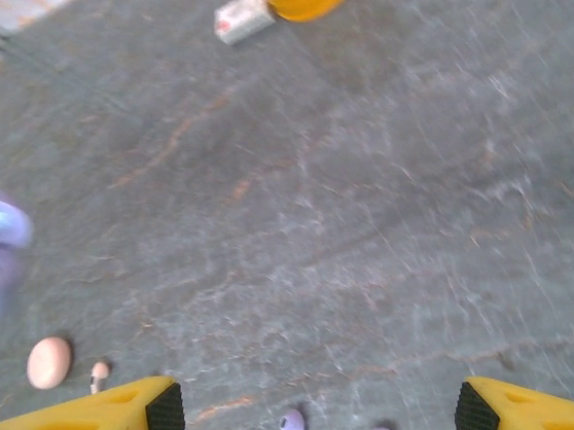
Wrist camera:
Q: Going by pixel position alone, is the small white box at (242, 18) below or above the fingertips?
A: In the image, the small white box at (242, 18) is above the fingertips.
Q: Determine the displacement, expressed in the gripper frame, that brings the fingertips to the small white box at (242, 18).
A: The TCP reaches the small white box after a tool-frame translation of 7.0 cm to the left, 9.9 cm up and 35.4 cm forward.
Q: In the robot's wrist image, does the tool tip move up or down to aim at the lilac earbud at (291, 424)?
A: To line up on the lilac earbud at (291, 424), the camera view shows the gripper should go down.
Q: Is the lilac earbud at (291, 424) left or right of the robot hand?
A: The lilac earbud at (291, 424) is positioned to the gripper's left.
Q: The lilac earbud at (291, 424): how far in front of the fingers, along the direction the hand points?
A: Measured along the approach axis, the fingertips are short of the lilac earbud at (291, 424) by 11.2 cm.
